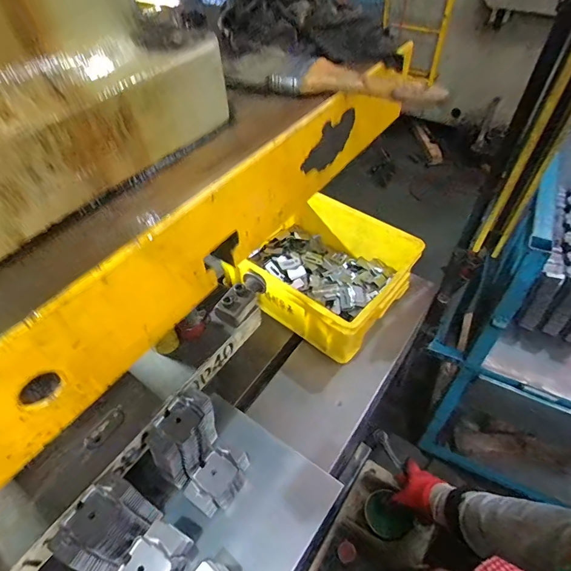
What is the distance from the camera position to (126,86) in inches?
9.30

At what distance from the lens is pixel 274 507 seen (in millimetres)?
583

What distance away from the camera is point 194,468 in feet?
1.80

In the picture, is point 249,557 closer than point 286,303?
Yes

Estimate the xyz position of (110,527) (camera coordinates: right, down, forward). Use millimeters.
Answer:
(-203, 280, 442)

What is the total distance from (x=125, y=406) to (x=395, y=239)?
579 millimetres

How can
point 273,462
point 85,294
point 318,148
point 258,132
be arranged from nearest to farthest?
point 85,294 → point 258,132 → point 318,148 → point 273,462

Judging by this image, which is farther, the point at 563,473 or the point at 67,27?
the point at 563,473

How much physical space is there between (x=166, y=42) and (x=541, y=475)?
1693mm

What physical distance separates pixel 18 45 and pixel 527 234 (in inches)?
32.39

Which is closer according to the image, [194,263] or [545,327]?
[194,263]

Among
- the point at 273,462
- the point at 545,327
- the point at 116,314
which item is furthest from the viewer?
the point at 545,327

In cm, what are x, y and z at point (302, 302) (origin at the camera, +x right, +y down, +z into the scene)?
(2.9, 3.0, 65.5)

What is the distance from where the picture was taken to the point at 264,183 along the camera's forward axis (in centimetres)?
31.4

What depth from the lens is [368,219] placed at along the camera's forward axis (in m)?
0.80

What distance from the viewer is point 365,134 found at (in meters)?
0.44

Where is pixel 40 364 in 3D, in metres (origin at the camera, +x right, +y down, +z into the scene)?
(-0.134, 0.043, 0.210)

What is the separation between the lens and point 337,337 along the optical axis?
675mm

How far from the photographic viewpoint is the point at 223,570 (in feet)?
1.63

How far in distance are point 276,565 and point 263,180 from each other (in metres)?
0.53

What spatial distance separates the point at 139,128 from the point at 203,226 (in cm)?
7.6

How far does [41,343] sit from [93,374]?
1.95 inches

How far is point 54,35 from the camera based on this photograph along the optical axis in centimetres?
21.4
